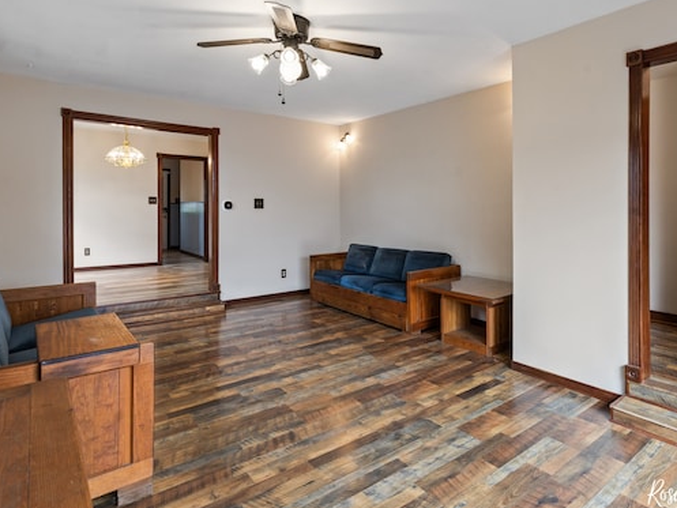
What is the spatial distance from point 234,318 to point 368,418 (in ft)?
9.39

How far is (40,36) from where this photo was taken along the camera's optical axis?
10.8 ft

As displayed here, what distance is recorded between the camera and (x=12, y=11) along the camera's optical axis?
290cm

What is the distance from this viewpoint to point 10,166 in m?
4.28

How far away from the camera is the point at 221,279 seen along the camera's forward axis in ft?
18.3

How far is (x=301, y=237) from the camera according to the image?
6260 mm

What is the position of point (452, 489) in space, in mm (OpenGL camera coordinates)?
(526, -1075, -1900)

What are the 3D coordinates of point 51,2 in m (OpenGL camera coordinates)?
(-1.80, 1.59, -2.76)

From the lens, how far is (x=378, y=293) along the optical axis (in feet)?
15.3

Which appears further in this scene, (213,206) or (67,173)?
(213,206)

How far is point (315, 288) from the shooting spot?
19.1 feet

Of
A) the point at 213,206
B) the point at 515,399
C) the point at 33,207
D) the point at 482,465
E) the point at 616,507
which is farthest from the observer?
the point at 213,206

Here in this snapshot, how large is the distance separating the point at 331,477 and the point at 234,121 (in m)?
4.69

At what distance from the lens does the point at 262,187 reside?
5841 mm

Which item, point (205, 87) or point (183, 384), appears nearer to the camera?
point (183, 384)

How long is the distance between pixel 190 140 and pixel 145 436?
7.66m

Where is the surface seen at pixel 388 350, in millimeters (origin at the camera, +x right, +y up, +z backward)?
(469, -883, -3834)

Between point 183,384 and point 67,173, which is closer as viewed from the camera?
point 183,384

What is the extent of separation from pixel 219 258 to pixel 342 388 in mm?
3111

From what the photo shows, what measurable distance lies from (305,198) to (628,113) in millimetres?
4348

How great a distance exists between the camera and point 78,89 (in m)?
4.58

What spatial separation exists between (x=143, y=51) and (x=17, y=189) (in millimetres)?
2023

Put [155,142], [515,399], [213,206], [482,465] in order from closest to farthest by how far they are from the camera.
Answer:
[482,465], [515,399], [213,206], [155,142]
